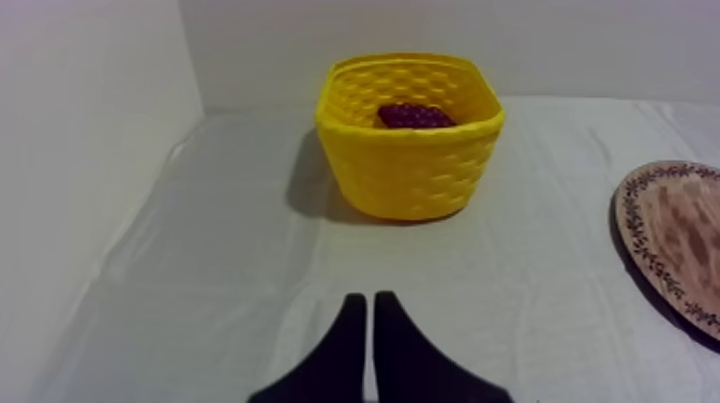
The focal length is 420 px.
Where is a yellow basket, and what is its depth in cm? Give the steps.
Location: (413, 161)
Endpoints: (318, 136), (498, 136)
Size in pixels = 498 − 318 = 180 px
Actual size ≈ 17.4 cm
Depth = focal length × actual size ÷ size in pixels = 420 × 17.4 ÷ 180 = 40.6 cm
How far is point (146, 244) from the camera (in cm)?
45.6
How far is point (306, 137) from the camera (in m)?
0.603
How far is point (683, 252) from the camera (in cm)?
33.8
